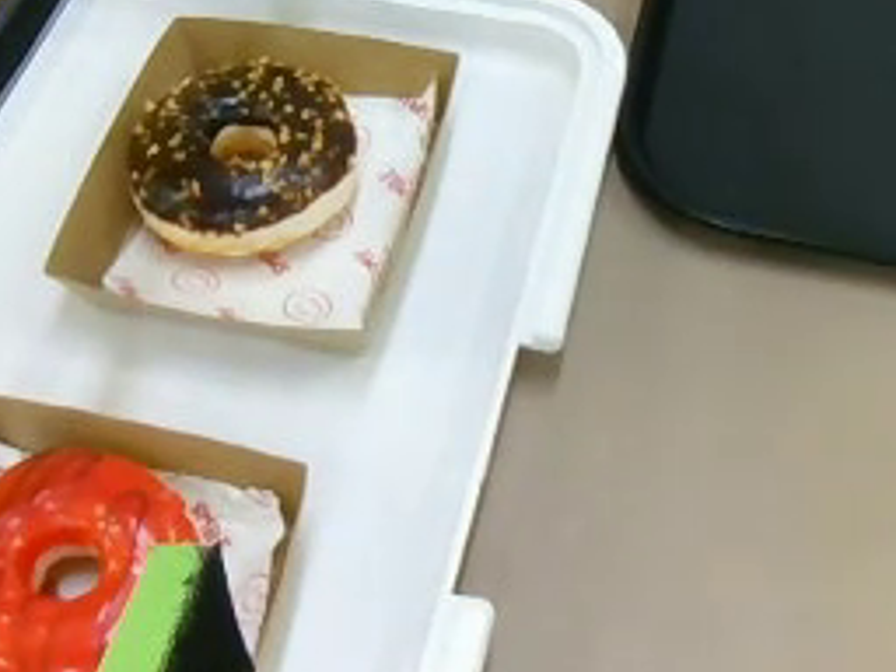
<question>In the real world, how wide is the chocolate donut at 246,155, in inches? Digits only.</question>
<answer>3.7</answer>
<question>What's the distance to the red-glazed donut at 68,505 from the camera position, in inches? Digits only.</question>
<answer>15.6</answer>
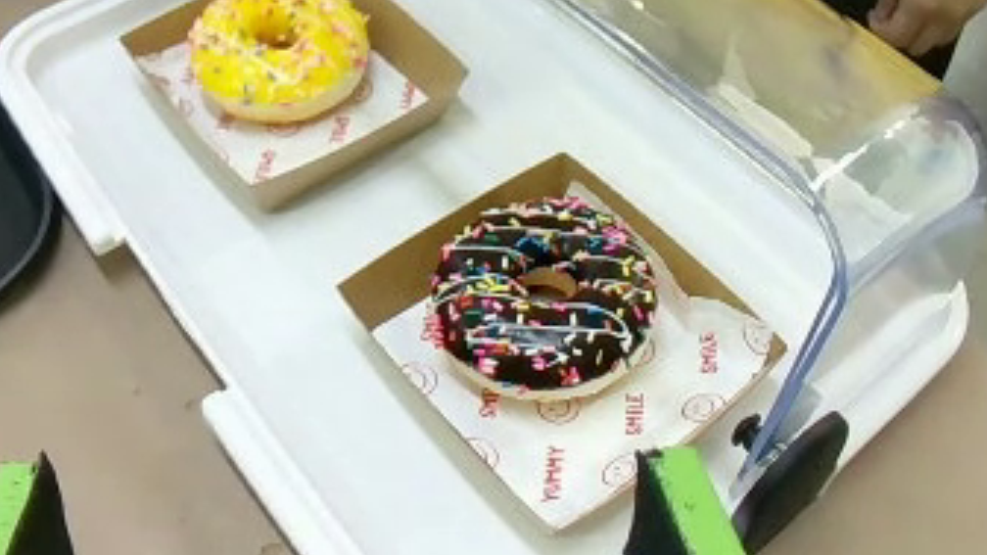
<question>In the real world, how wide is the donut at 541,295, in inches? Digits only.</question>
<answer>3.7</answer>
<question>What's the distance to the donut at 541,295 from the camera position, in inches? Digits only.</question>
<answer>17.8</answer>
